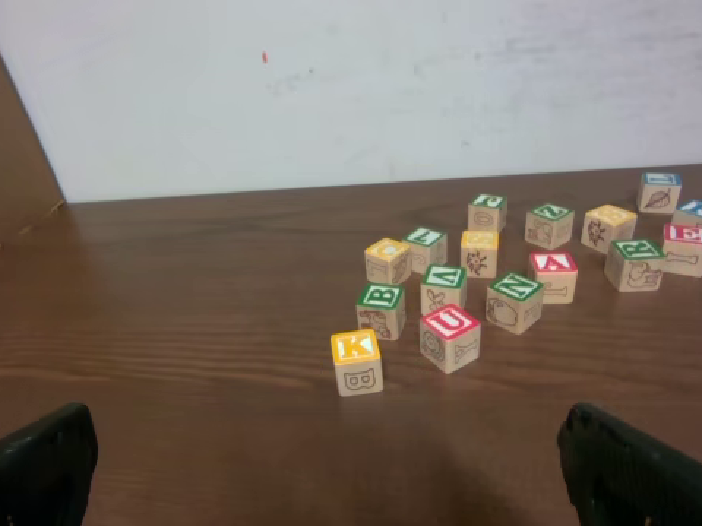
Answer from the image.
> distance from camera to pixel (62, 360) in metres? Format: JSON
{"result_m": 0.375}
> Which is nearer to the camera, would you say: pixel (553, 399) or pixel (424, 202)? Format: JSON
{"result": "pixel (553, 399)"}
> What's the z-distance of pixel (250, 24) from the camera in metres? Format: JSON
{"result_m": 0.535}
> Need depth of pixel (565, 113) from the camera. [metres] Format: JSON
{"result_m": 0.552}
